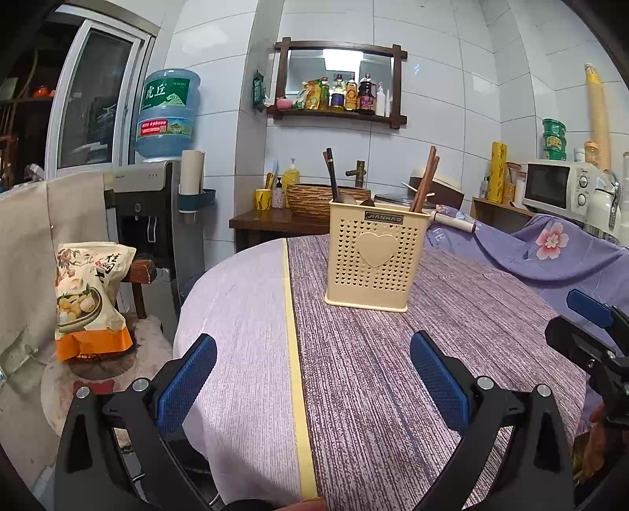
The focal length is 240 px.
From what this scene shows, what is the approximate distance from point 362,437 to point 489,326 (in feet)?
0.962

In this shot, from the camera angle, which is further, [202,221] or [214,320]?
[202,221]

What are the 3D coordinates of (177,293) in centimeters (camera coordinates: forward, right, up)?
(88.0, -56.3, -12.1)

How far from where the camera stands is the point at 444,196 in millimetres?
1035

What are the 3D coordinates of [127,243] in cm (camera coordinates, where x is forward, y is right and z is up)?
(81.2, -80.9, 9.0)

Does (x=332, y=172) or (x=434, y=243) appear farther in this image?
(x=434, y=243)

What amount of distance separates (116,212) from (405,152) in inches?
58.94

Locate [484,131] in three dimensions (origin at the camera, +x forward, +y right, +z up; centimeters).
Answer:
(106.8, 107.9, 84.7)

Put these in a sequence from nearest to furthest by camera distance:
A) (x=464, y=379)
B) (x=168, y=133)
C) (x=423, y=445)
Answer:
(x=464, y=379) → (x=423, y=445) → (x=168, y=133)

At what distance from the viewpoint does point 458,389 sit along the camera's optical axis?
6.4 cm

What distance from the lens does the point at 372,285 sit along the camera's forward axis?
351mm

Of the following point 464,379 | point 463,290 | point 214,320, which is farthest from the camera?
point 463,290

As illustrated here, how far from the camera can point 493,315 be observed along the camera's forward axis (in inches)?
13.43

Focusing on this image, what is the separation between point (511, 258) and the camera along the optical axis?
0.698 metres

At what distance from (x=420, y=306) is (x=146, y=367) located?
0.483m

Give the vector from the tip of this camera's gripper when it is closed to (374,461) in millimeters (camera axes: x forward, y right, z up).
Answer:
(7, 47, -119)

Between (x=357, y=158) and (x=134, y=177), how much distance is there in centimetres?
112.0

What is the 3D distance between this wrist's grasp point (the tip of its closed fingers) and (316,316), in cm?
21.2

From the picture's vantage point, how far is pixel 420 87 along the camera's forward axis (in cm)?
103.8

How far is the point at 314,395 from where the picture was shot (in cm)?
20.6

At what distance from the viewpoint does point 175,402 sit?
6.6 centimetres

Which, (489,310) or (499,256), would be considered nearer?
(489,310)

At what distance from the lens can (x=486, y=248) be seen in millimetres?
766

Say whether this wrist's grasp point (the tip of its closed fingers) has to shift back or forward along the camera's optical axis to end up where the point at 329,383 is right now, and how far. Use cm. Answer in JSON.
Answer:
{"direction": "forward", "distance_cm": 9.1}

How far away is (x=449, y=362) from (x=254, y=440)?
6.38 inches

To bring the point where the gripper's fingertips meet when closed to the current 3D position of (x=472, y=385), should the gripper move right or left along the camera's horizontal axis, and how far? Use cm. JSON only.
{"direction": "right", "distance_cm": 5.6}

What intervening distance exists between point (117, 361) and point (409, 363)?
0.467 metres
